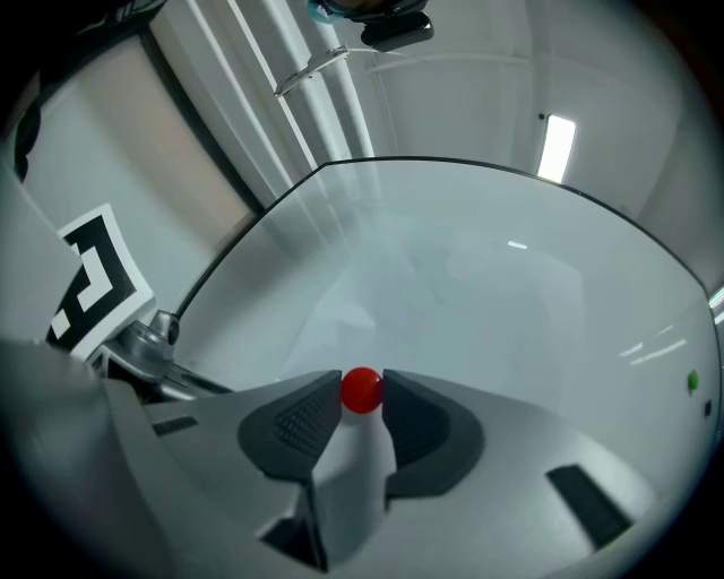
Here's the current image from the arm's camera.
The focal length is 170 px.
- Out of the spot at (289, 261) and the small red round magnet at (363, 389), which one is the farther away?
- the spot at (289, 261)
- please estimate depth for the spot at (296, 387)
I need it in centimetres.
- 7.3 centimetres
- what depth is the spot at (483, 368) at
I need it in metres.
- 0.099 metres
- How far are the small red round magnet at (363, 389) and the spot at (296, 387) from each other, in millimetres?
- 50 millimetres
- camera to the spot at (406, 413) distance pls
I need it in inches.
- 3.1 inches
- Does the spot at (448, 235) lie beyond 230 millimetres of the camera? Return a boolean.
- false
